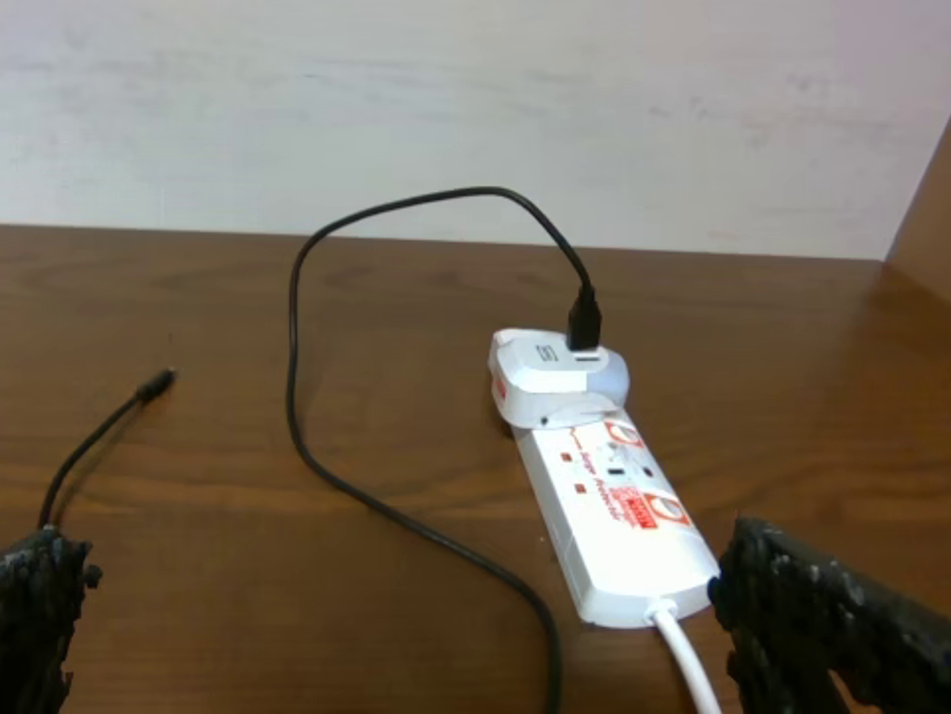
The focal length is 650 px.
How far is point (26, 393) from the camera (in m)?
0.384
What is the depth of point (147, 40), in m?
0.512
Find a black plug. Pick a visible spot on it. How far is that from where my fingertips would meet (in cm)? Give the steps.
Where the fingertips would meet: at (382, 590), depth ≈ 9.5 cm
Black plug: at (585, 316), depth ≈ 33.9 cm
Ahead = object depth - fingertip depth = 33.9 - 9.5 = 24.4 cm
Right of the fingertips ≈ 10.6 cm
Down from the fingertips ≈ -5.5 cm
Total distance = √(ahead² + right² + down²) = √(24.4² + 10.6² + (-5.5)²) = 27.2 cm
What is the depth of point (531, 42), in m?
0.526
